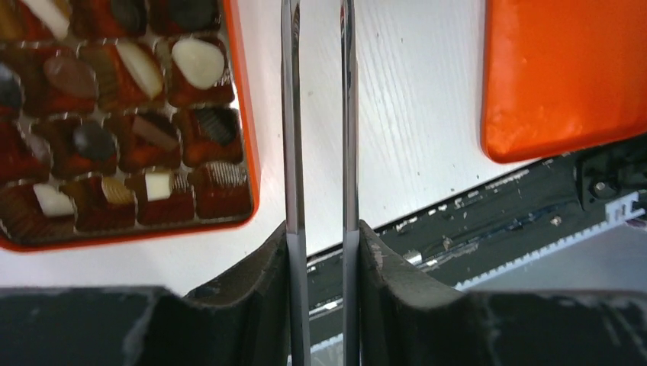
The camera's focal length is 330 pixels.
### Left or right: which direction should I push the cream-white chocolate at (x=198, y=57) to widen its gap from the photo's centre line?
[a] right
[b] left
b

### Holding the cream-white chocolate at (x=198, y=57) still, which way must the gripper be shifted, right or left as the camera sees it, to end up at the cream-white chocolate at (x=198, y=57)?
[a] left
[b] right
a

